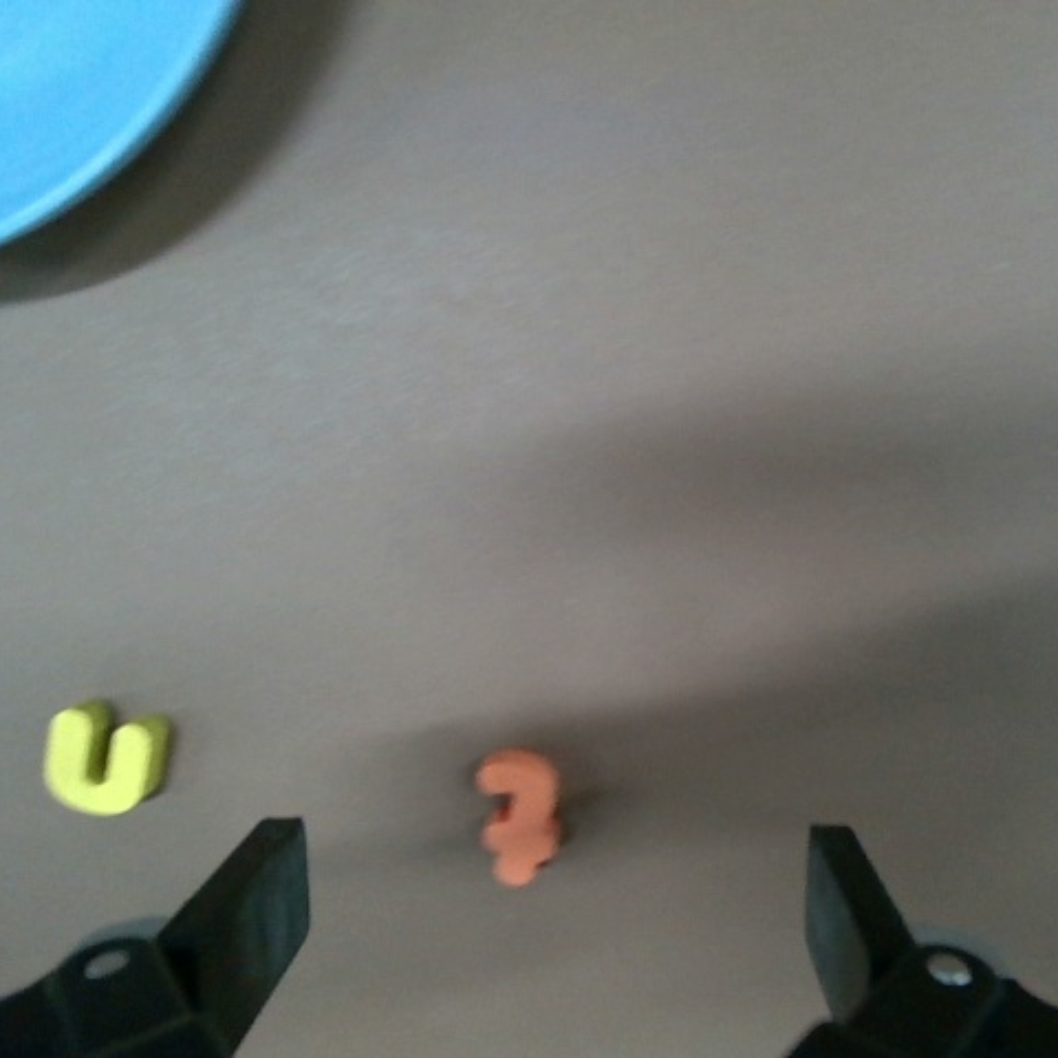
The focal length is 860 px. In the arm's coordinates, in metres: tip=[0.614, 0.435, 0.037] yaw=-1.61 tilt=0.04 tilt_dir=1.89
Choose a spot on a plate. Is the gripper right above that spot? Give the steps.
Plate: at (34, 93)
Where the gripper would land: (580, 760)
Error right in the image ≈ -0.110 m
Error up in the image ≈ 0.150 m
Image right, in the arm's axes = (cos(yaw), sin(yaw)) = (cos(-1.61), sin(-1.61)) = (-0.039, -0.999)
Image up, in the arm's axes = (-sin(yaw), cos(yaw)) = (0.999, -0.039)
Move = error right × image right + error up × image up = -0.110 × (-0.039, -0.999) + 0.150 × (0.999, -0.039) = (0.154, 0.104) m
Target = tip + move = (0.614, 0.435) + (0.154, 0.104) = (0.768, 0.539) m
Distance to move = √(0.154² + 0.104²) = 0.186 m
Lined up (within 0.02 m)? 0.186 ≥ 0.02, so no
